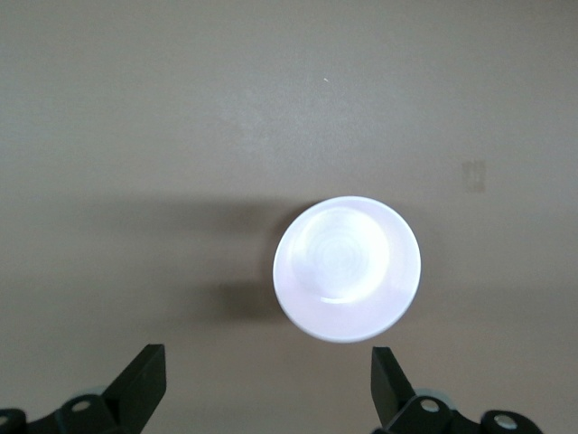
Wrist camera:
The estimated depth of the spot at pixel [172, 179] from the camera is 29.9 cm.
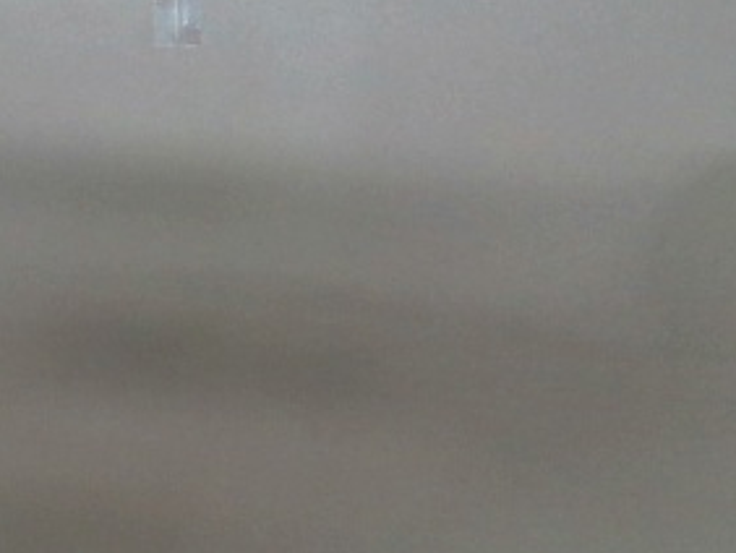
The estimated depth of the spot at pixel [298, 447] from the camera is 57.0 cm.
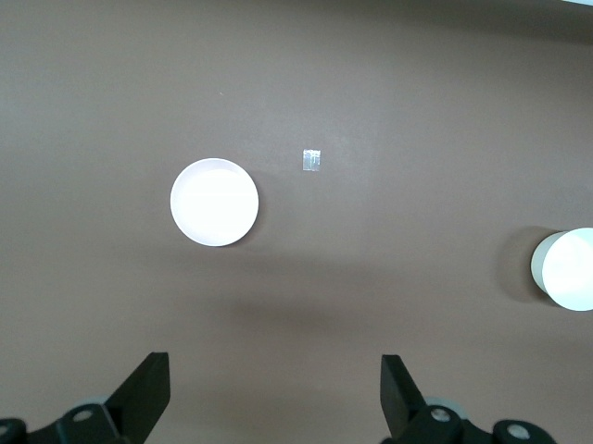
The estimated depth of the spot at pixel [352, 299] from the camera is 54.5 cm.
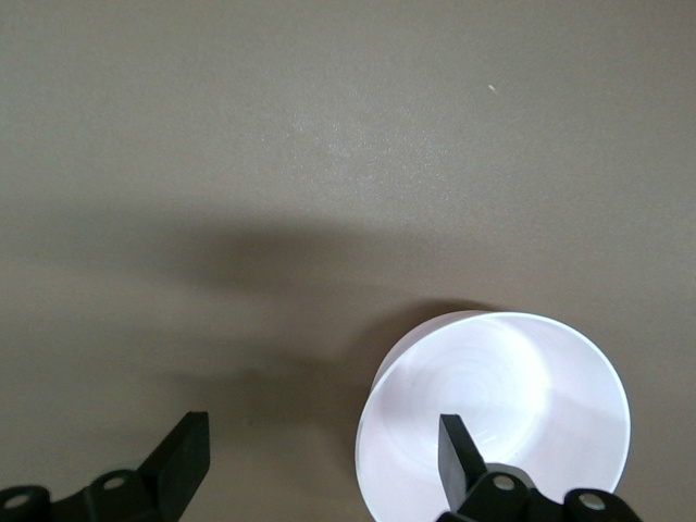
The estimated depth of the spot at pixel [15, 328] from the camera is 19.8 cm.
